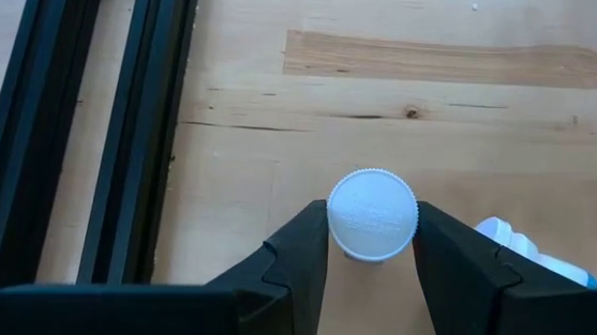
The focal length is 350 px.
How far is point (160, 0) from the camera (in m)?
0.173
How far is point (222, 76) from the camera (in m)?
0.176
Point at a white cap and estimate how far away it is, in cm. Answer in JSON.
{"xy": [371, 201], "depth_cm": 10.1}
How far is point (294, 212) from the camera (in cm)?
16.0
